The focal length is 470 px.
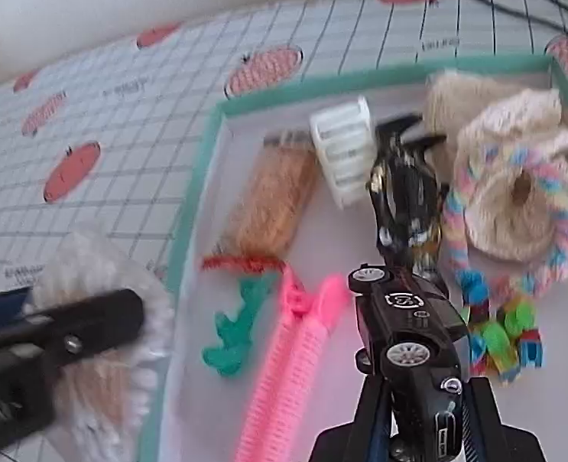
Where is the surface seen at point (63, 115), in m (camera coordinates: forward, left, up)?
(0.498, 0.265, 0.133)

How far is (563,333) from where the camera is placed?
18.3 centimetres

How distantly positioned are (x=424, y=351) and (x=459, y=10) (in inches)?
13.86

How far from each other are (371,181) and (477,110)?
0.266ft

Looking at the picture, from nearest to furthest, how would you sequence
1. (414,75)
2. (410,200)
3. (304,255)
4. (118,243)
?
(410,200) → (304,255) → (414,75) → (118,243)

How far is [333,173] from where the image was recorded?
0.24m

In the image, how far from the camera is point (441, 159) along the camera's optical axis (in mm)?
238

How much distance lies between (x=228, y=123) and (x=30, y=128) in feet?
1.14

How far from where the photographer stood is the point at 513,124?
20.4 centimetres

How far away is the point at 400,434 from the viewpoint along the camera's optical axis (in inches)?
3.86

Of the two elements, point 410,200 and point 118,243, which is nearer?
point 410,200

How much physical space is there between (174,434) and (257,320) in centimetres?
7.6

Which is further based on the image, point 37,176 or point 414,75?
point 37,176

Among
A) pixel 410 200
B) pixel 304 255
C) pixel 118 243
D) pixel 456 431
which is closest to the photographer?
pixel 456 431

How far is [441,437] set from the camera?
9.1cm

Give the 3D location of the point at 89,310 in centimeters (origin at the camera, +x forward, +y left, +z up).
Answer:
(14.5, 6.6, -2.4)

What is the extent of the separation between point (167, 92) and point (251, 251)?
24.6cm

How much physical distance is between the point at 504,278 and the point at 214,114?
0.716 feet

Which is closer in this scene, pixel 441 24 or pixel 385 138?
pixel 385 138

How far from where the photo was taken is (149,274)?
179 mm

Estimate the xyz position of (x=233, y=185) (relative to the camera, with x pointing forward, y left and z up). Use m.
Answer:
(0.308, 0.034, 0.030)

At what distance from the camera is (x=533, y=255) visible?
0.20 m

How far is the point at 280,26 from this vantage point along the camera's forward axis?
0.42 metres
